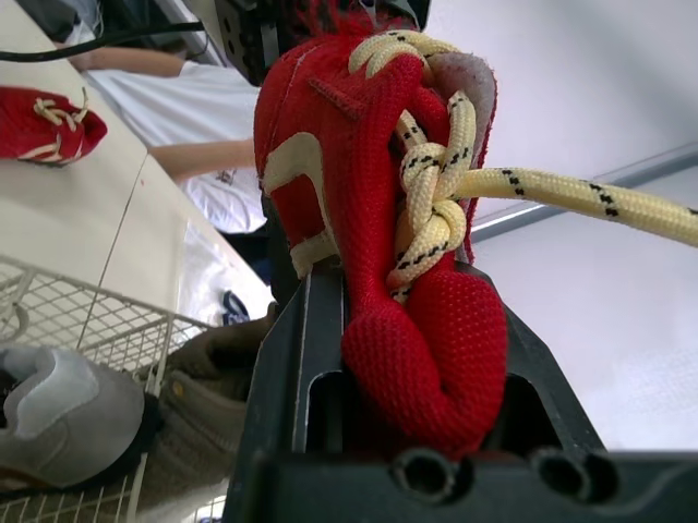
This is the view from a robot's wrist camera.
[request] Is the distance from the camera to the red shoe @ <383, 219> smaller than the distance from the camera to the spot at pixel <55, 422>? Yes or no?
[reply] Yes
